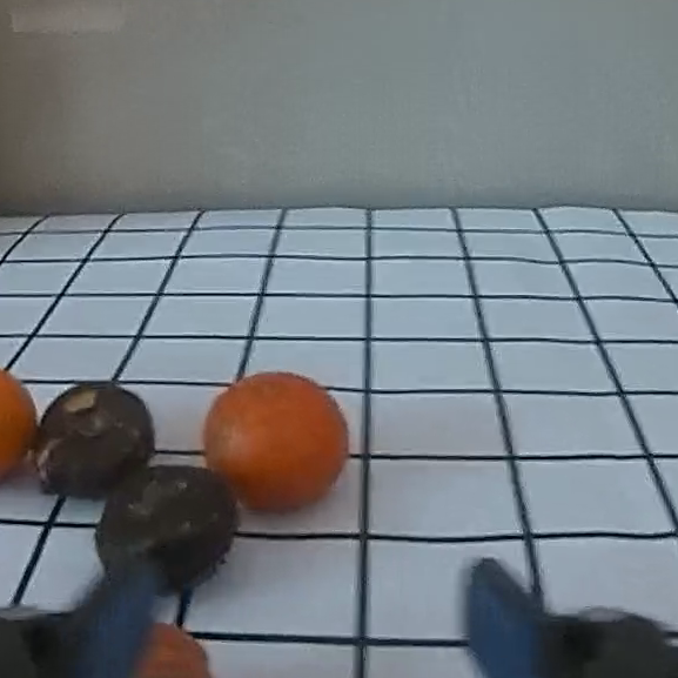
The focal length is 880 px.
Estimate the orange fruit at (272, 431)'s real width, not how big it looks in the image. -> around 4.2 centimetres
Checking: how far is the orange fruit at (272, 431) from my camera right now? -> around 24.6 centimetres
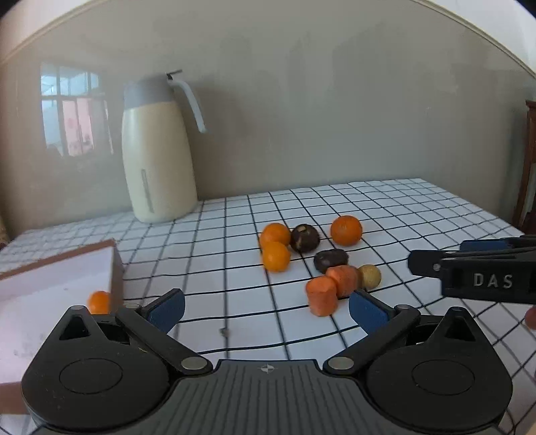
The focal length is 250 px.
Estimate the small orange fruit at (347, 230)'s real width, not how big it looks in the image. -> around 4.2 centimetres
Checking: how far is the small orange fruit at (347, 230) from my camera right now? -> around 30.7 centimetres
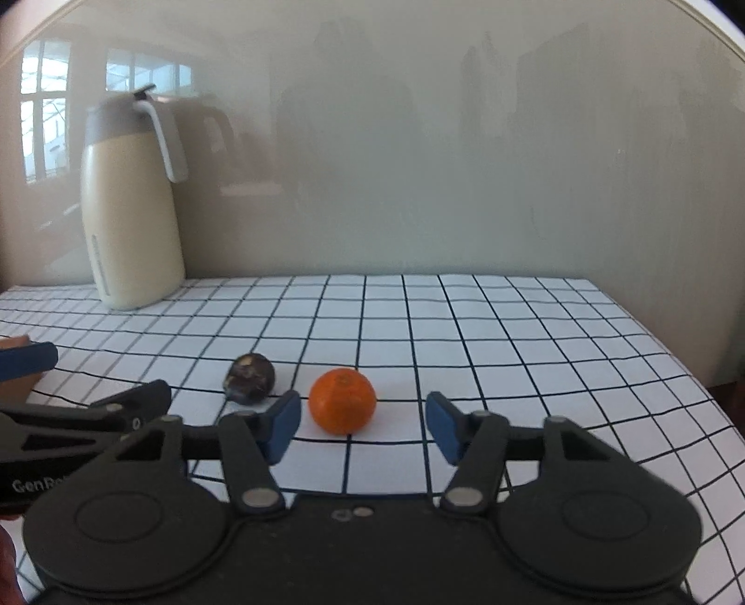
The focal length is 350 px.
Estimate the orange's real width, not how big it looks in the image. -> around 4.1 centimetres
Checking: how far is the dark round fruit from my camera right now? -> around 22.8 centimetres
